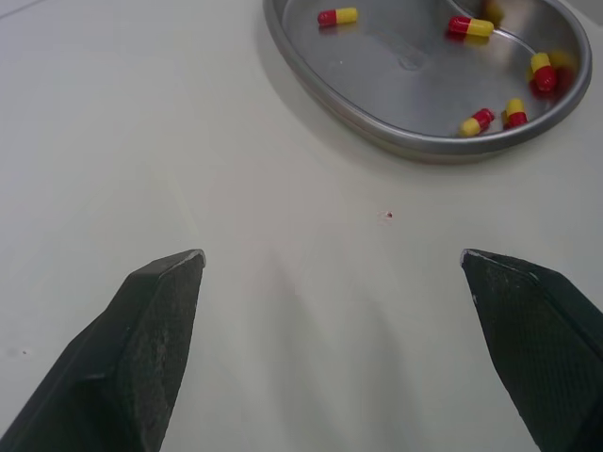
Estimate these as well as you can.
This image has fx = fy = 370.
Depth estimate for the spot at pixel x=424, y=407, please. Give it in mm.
Close to 135 millimetres.
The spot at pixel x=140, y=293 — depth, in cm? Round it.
Looks like 7 centimetres.
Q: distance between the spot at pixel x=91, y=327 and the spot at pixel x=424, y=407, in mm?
That's roughly 118 millimetres.
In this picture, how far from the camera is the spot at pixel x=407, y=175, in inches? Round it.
Estimated at 7 inches.
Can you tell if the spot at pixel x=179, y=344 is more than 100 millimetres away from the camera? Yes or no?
no
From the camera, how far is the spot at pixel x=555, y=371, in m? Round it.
Maybe 0.07 metres.
